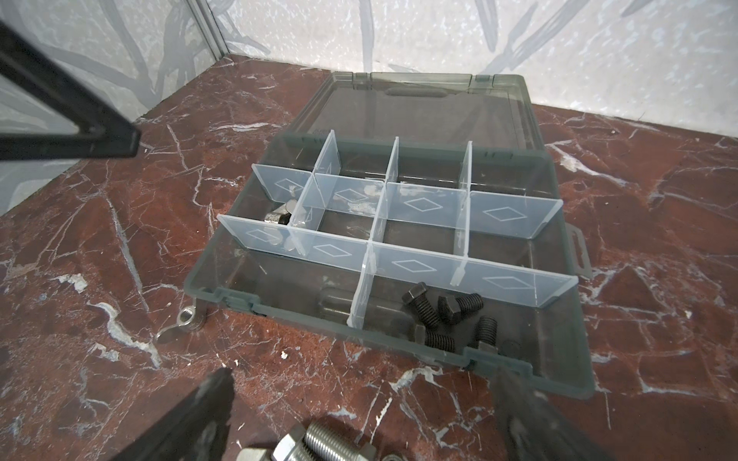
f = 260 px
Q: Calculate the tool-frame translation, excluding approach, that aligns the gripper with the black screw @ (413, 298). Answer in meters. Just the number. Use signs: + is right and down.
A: 0.047, 0.056
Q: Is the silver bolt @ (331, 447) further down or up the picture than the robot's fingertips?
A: down
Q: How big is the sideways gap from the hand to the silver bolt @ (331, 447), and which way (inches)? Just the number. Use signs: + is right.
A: -0.7
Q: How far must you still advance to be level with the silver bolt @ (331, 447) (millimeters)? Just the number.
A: 34
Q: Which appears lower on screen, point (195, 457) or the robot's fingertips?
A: point (195, 457)
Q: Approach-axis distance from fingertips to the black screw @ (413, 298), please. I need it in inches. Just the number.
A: 4.2
